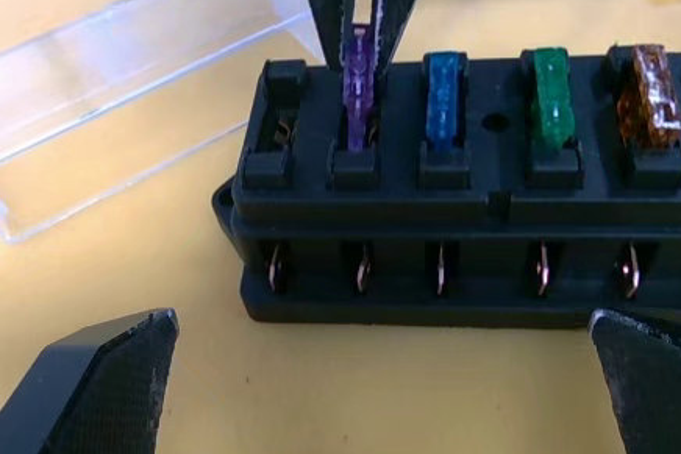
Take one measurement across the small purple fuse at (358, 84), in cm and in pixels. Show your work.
Real span ≈ 2.1 cm
Endpoints: (358, 24), (358, 150)
Span in the image = 150 − 24 = 126 px
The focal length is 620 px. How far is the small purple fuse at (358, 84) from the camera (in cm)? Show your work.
Distance = focal length × real span ÷ span in the image = 620 × 2.1 ÷ 126 = 10.3 cm
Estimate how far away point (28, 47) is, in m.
0.180
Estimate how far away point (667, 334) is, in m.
0.079
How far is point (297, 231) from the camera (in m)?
0.109
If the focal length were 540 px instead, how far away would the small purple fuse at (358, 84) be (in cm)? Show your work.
Distance = focal length × real span ÷ span in the image = 540 × 2.1 ÷ 126 = 9.0 cm
